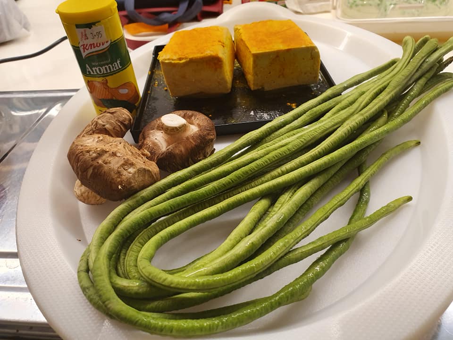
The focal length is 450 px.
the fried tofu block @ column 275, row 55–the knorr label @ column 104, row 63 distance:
5.4 inches
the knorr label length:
3.0 inches
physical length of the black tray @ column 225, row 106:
6.5 inches
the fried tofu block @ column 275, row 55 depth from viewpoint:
14.6 inches
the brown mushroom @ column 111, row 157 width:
2.1 inches
